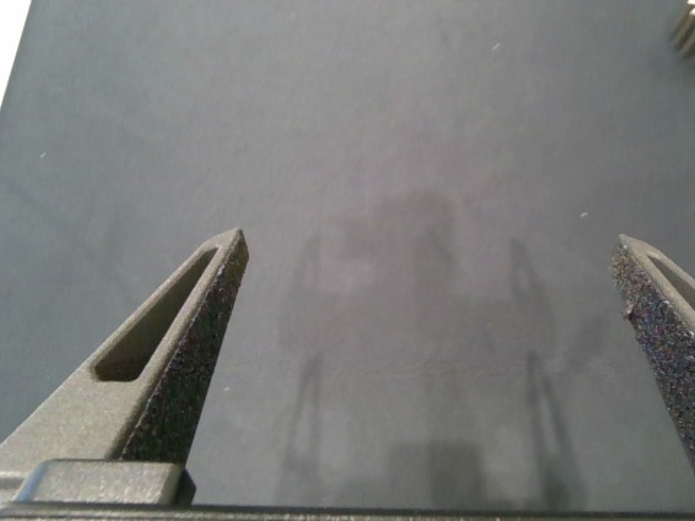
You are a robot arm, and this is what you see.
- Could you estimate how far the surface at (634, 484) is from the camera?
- 19.4 centimetres
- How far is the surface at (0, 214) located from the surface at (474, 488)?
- 30.3 centimetres
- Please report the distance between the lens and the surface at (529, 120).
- 26.2 centimetres
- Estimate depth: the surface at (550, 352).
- 21.8 centimetres
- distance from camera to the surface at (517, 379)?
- 21.6 centimetres
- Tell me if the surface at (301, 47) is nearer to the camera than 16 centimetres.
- no
